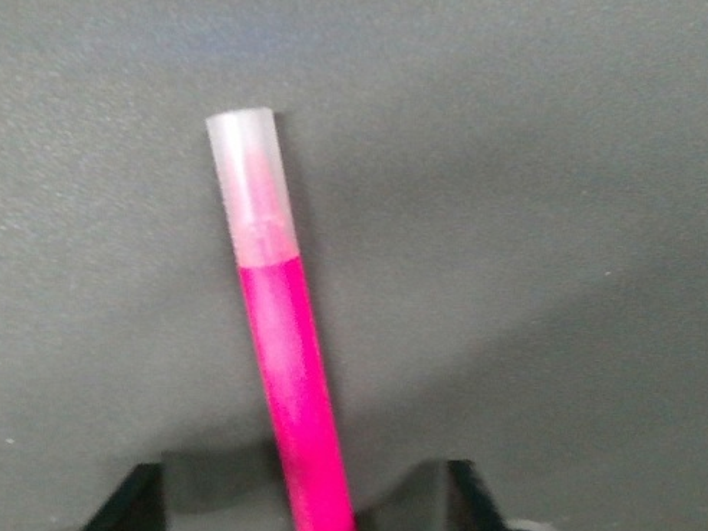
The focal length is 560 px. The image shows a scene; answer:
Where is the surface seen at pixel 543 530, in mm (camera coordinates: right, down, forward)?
(58, 81, 168)

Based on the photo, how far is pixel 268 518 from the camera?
160mm

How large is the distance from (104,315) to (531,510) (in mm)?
137

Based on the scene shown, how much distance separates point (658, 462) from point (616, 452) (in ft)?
0.046

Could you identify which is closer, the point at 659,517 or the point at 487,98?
the point at 487,98

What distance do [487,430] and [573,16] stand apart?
4.44 inches

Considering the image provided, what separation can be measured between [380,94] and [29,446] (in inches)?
5.34

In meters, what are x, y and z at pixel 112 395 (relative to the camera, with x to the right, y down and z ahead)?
(-0.067, 0.036, 0.150)

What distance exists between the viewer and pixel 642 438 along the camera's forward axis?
0.165 meters

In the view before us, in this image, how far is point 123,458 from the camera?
0.154 m

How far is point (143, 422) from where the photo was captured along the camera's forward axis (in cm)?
15.2

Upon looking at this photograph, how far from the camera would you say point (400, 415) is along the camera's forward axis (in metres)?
0.158

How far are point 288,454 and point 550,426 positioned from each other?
3.03 inches

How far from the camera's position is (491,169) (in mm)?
147

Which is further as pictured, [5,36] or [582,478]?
[582,478]

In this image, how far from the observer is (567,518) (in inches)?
6.60

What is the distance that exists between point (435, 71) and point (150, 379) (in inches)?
4.35

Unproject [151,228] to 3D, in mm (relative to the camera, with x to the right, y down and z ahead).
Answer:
(-52, -10, 143)

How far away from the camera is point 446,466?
15.6 cm

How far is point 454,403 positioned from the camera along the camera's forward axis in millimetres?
158
